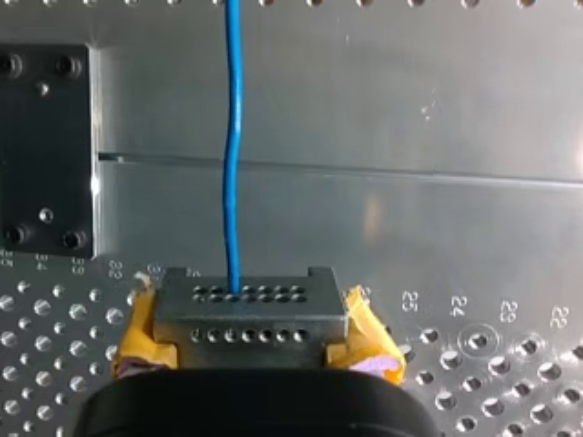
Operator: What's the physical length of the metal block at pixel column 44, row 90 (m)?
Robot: 0.097 m
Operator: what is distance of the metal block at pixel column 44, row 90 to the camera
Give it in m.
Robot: 0.253 m
